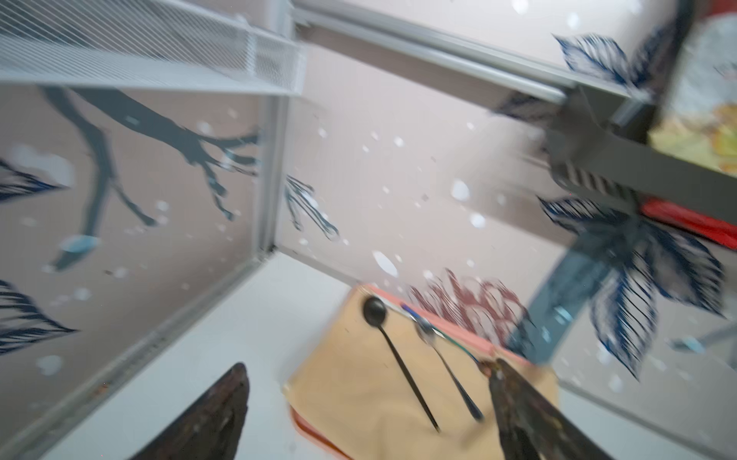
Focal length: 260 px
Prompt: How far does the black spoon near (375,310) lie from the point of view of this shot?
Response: 46.1 cm

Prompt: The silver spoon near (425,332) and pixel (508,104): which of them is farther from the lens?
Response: the silver spoon near (425,332)

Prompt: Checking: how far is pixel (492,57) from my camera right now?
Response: 33.8 cm

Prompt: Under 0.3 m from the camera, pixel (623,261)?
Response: no

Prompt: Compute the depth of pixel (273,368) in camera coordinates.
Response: 35.1 cm

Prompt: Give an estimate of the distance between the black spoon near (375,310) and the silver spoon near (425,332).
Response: 9.7 cm

